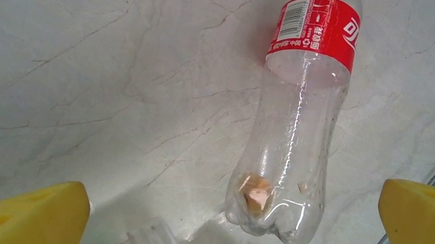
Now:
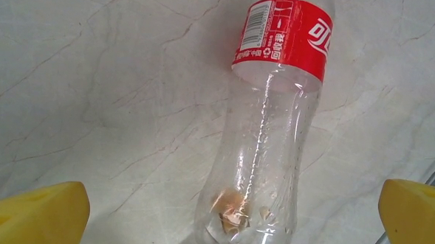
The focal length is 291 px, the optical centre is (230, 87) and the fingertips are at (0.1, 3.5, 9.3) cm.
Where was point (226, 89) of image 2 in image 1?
[256, 79]
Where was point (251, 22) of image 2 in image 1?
[289, 16]
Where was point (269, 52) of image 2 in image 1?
[309, 43]
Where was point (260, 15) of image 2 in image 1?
[298, 10]
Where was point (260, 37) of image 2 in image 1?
[299, 29]
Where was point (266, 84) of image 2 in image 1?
[304, 70]
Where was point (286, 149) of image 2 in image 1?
[318, 133]
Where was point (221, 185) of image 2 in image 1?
[250, 167]
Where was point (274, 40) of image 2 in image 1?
[313, 32]
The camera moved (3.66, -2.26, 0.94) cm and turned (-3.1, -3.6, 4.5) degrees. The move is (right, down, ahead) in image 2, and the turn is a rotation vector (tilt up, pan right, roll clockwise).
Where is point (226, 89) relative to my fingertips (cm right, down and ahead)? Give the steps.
Same point in image 1: (256, 79)
Lens distortion: small
Without the rotation = (256, 79) rotated by (3.1, 3.6, -4.5) degrees = (273, 60)
Disparity in x = 273 - 226 = 47 px
Pixels from centre = 273 - 230 = 43 px
Depth = (focal length * move right - pixels from centre * move ahead) / disparity = (291 * 3.66 - 43 * 0.94) / 47 = (1065.06 - 40.42) / 47 = 1024.64 / 47 = 21.8 cm
Right of the camera = (x - centre x) * depth / focal length = (226 - 230) * 21.8 / 291 = -0.3 cm
Down from the camera = (y - centre y) * depth / focal length = (89 - 87) * 21.8 / 291 = 0.1 cm
Offset = (right, down, depth) - fingertips = (-0.3, 0.1, 21.8) - (0.1, 3.5, 9.3) = (-0.4, -3.4, 12.5) cm
Would closing now pinch that exact spot? no
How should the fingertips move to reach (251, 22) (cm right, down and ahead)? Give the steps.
Same point in image 1: (289, 16)
Lens distortion: small
Without the rotation = (289, 16) rotated by (3.1, 3.6, -4.5) degrees = (303, -7)
Disparity in x = 303 - 251 = 52 px
Pixels from centre = 303 - 230 = 73 px
Depth = (focal length * move right - pixels from centre * move ahead) / disparity = (291 * 3.66 - 73 * 0.94) / 52 = (1065.06 - 68.62) / 52 = 996.44 / 52 = 19.2 cm
Right of the camera = (x - centre x) * depth / focal length = (251 - 230) * 19.2 / 291 = 1.4 cm
Down from the camera = (y - centre y) * depth / focal length = (22 - 87) * 19.2 / 291 = -4.3 cm
Offset = (right, down, depth) - fingertips = (1.4, -4.3, 19.2) - (0.1, 3.5, 9.3) = (1.3, -7.8, 9.9) cm
Would closing now pinch that exact spot? no
